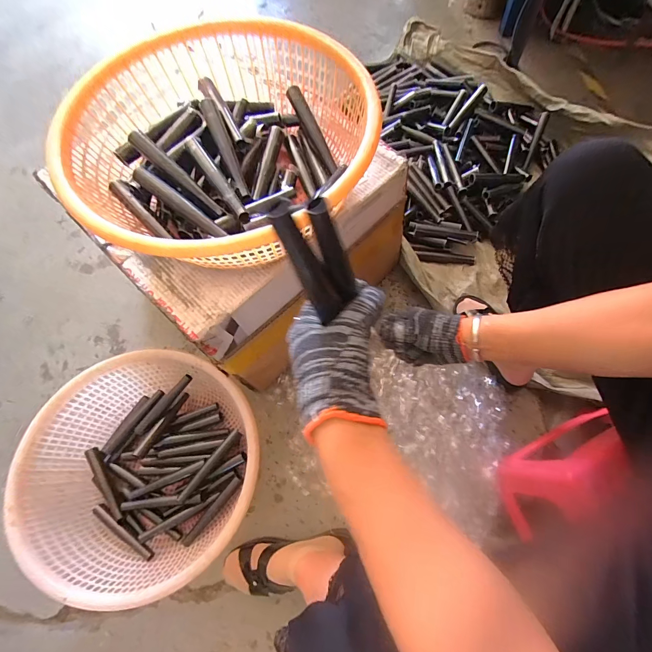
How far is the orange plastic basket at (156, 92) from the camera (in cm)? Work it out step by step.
Opposite edges: (45, 138), (380, 138)
True size ≈ 46.7 cm
Size in the image = 380 − 45 = 335 px
Focal length ≈ 330 px
Distance = focal length × true size ÷ size in the image = 330 × 46.7 ÷ 335 = 46.0 cm
